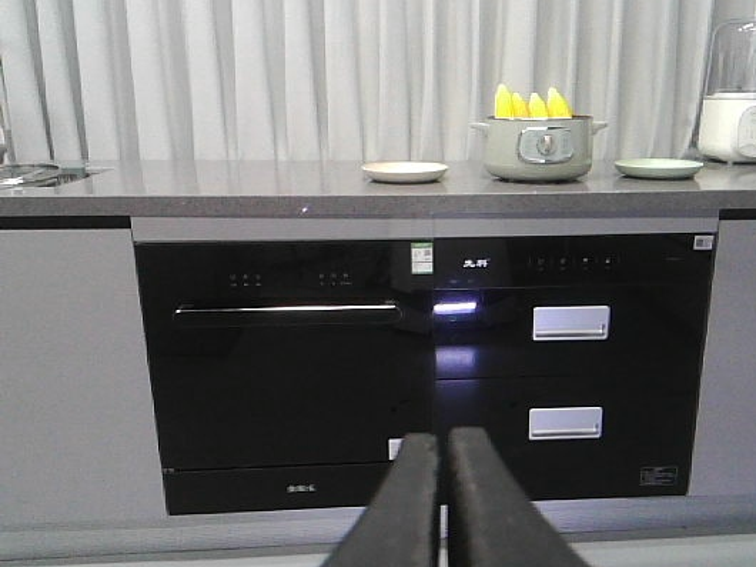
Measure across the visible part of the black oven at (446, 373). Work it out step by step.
Physical size ~ 114.2 cm
Endpoints: (151, 378), (698, 369)
Apparent size = sqrt((698 - 151)**2 + (378 - 369)**2) = 547 px
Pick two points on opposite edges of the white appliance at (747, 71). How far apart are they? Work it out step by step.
Physical size ~ 35.9 cm
Endpoints: (743, 161), (750, 20)
Apparent size = sqrt((750 - 743)**2 + (161 - 20)**2) = 141 px
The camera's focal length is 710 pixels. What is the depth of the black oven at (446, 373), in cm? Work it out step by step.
Distance from the camera = focal length * physical size / apparent size = 710 * 114.2 / 547 = 148.2 cm
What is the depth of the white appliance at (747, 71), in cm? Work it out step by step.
Distance from the camera = focal length * physical size / apparent size = 710 * 35.9 / 141 = 180.8 cm
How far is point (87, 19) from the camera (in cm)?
179.9
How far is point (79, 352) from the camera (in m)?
1.402
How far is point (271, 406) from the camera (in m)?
1.474
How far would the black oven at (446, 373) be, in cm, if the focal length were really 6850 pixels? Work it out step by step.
Distance from the camera = focal length * physical size / apparent size = 6850 * 114.2 / 547 = 1430.1 cm
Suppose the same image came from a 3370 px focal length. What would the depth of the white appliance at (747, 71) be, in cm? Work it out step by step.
Distance from the camera = focal length * physical size / apparent size = 3370 * 35.9 / 141 = 858.0 cm
